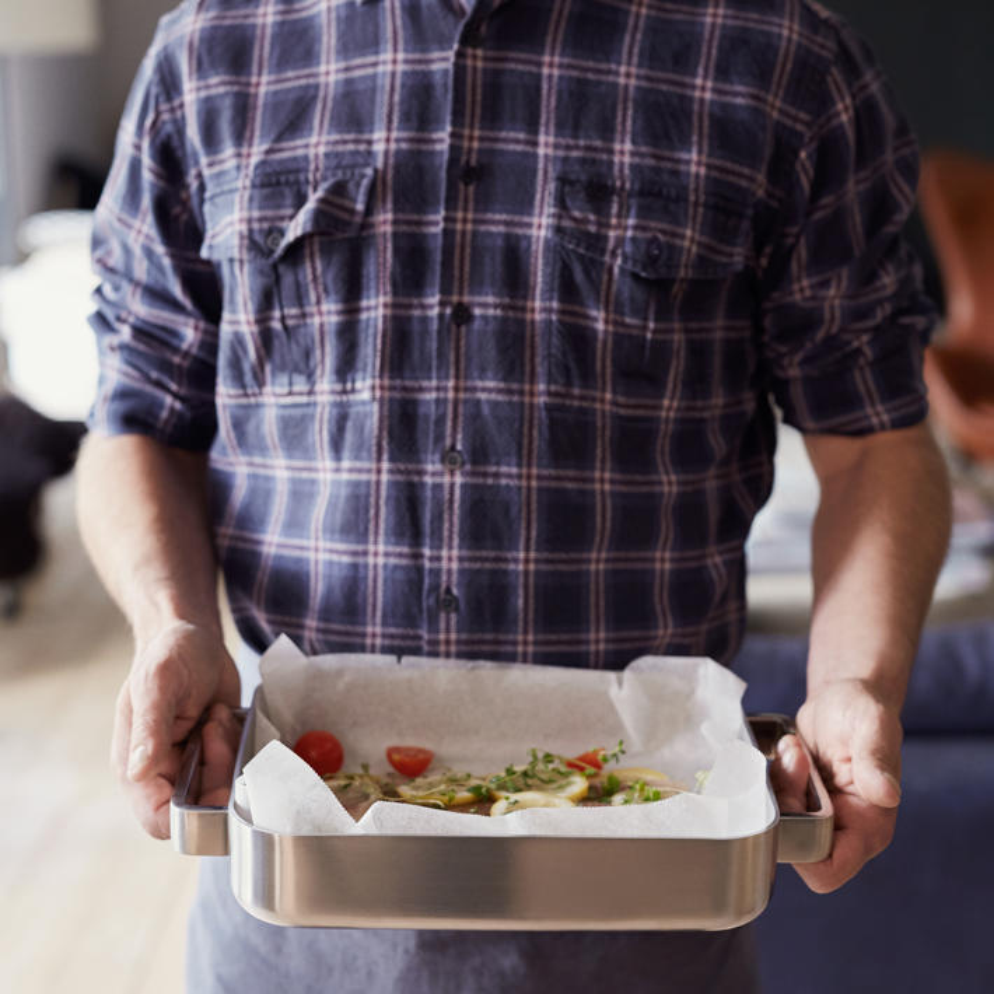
(1) Give an estimate of the overall length of the lemon slice at pixel 556,788. Use m.
Solution: 0.06 metres
(2) Give an estimate of the overall length of the chest pocket at pixel 296,282. Use m.
Solution: 0.14 metres
(3) Estimate the true distance between the lemon slice at pixel 556,788 and the parchment paper at pixel 501,734. Use m.
Solution: 0.09 metres
(4) Give me the depth of the lemon slice at pixel 556,788. Use m.
Solution: 1.32 metres
